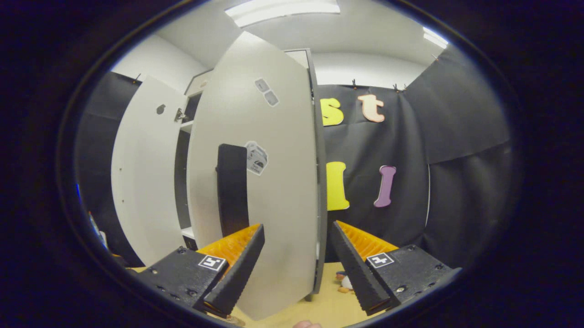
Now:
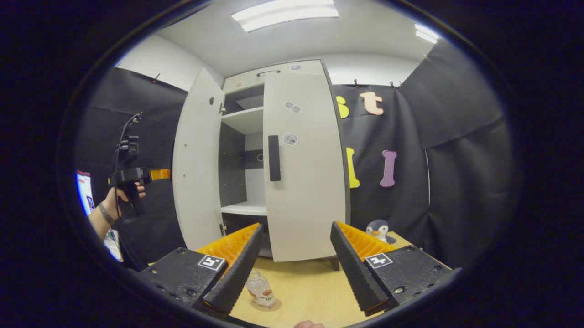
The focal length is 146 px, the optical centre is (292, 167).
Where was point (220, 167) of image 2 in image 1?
[178, 187]
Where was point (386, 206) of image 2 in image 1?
[378, 229]
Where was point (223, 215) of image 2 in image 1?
[184, 238]
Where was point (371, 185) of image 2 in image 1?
[363, 206]
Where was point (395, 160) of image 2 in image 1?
[393, 177]
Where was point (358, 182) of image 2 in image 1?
[348, 203]
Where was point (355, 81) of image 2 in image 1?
[353, 81]
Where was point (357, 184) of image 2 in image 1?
[346, 205]
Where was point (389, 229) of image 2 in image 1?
hidden
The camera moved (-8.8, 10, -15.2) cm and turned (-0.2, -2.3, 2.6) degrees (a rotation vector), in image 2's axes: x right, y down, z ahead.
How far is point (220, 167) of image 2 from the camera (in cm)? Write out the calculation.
In image 1: (178, 187)
Lens distortion: too large to triangulate
Depth ≈ 59.2 cm
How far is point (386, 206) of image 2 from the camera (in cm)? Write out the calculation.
In image 1: (378, 229)
Lens distortion: too large to triangulate
Depth ≈ 90.8 cm
